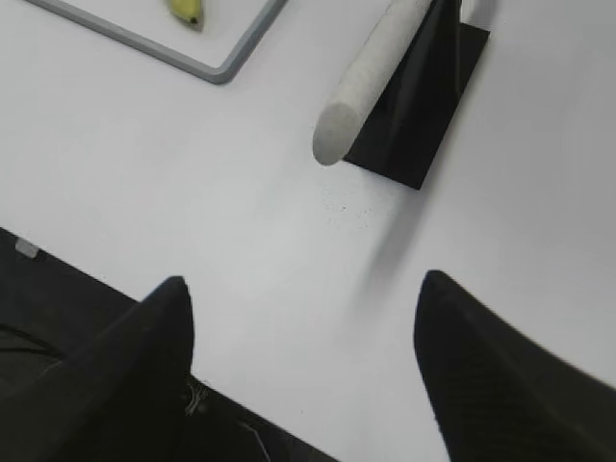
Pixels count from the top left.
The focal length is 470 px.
(1) The handle @ 371,82, left of the hand or right of it? Reply in plain English.
Solution: Confirmed: right.
(2) How far are the tips of the gripper jaws from the stand @ 427,107? Reply in plain English.
Solution: Around 11.0 inches to the stand @ 427,107.
(3) need the TCP aimed at the handle @ 371,82, camera frame up or down? Reply in plain English.
Solution: Up.
(4) What forward advance puts the fingertips level with the handle @ 371,82? Reply in plain English.
Solution: Around 4.6 inches to go.
